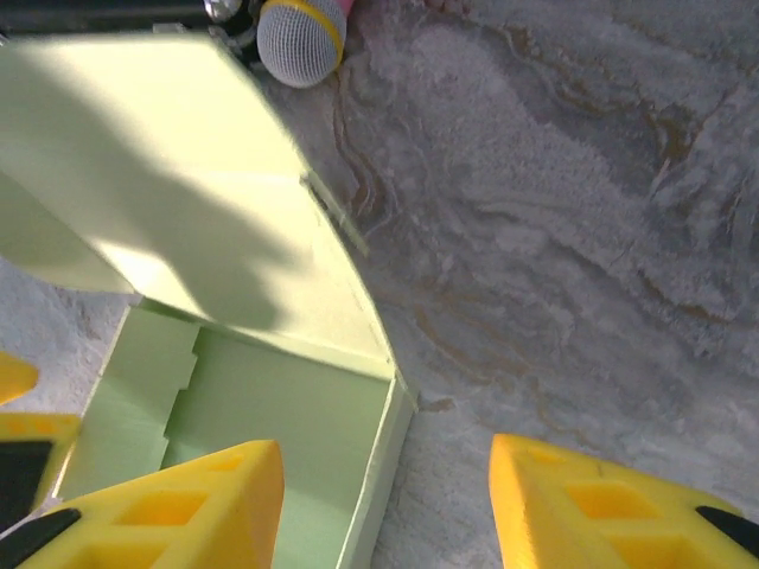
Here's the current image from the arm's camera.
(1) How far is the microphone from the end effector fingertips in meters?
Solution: About 0.245 metres.
